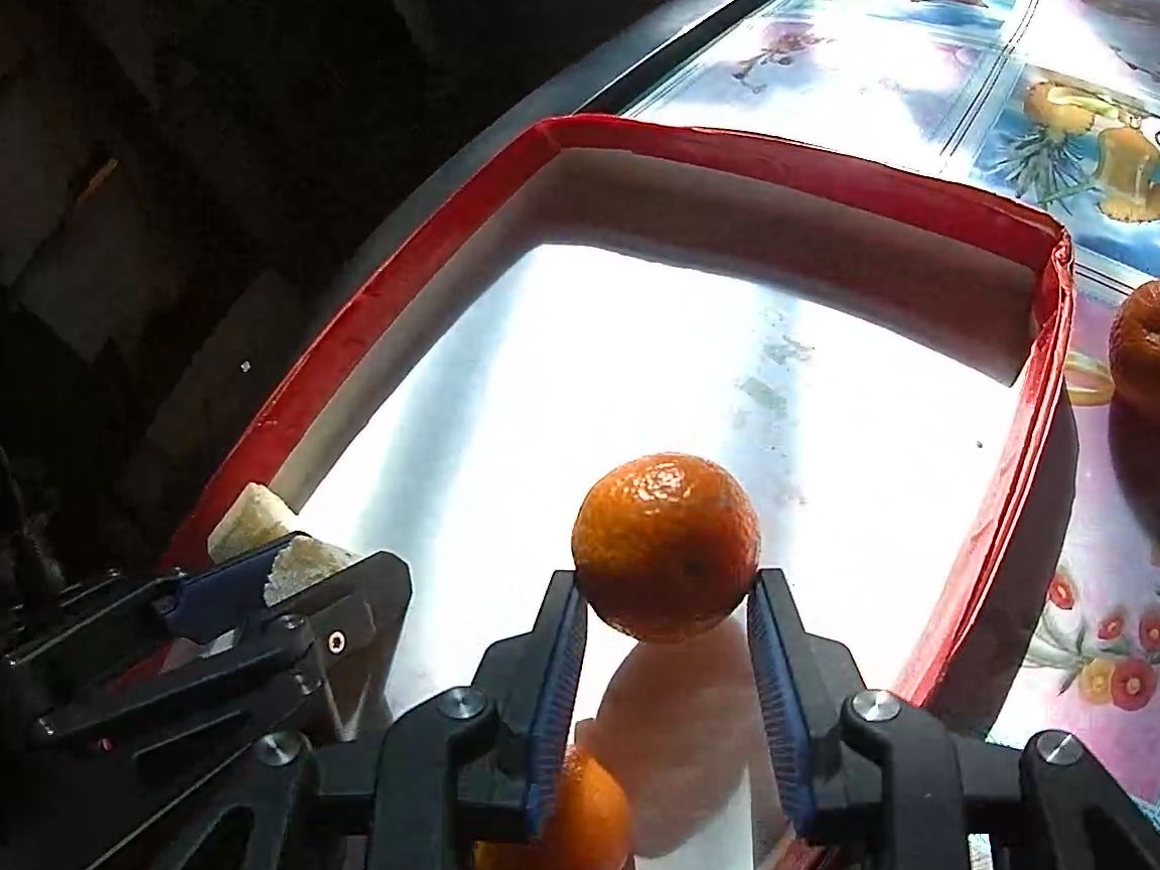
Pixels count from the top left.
Input: Given a maximum jaw aperture of 0.7 in, is the mandarin too wide to be grasped between the jaws? Answer in JSON.
Output: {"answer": true}
Input: Along the camera's depth axis, is the mandarin farther or closer than the red-rimmed tray at 801,168? Answer in JSON.
Output: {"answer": "closer"}
Input: In this photo, which way must the red-rimmed tray at 801,168 travel vertically to reach the mandarin: up or down? Answer in JSON.
Output: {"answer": "down"}
Input: To be horizontally centred in the wrist-camera photo, does the red-rimmed tray at 801,168 need to move right or left? Answer in JSON.
Output: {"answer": "left"}
